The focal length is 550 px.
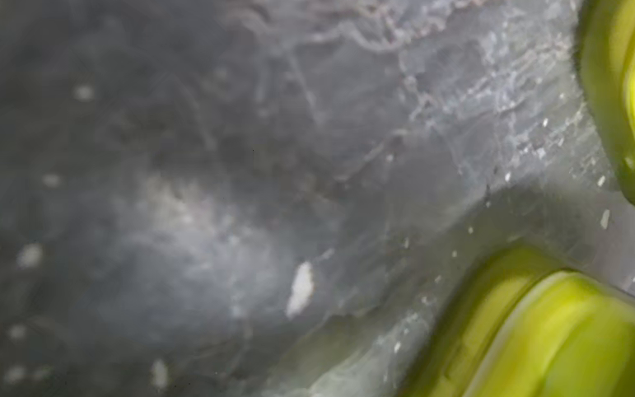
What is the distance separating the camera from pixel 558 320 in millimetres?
85

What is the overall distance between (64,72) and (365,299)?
0.160 feet

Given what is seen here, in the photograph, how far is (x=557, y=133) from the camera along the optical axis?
0.304ft

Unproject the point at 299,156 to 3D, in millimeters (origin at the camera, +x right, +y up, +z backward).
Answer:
(-1, 5, -65)

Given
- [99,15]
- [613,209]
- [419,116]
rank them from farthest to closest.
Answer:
[613,209], [419,116], [99,15]

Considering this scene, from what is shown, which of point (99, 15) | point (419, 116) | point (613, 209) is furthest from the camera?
point (613, 209)

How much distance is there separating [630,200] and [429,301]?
0.058 m

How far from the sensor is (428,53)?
0.068m

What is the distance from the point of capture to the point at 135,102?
53mm

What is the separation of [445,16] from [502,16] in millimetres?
11

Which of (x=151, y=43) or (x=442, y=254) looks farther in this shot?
(x=442, y=254)

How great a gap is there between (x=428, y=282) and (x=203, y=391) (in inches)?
1.45

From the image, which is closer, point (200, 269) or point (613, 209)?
point (200, 269)

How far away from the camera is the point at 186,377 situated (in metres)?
0.071

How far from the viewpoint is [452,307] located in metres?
0.098

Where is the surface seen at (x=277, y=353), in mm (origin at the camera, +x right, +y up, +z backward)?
(-4, -19, -77)

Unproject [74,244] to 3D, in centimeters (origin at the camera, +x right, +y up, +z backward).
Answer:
(-2.0, -0.4, -5.6)

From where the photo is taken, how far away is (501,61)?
76 millimetres

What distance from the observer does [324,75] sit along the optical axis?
0.062 meters

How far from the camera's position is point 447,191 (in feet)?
0.271

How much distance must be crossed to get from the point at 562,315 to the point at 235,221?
0.055 m

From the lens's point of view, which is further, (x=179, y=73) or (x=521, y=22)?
(x=521, y=22)

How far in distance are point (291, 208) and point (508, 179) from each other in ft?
0.138
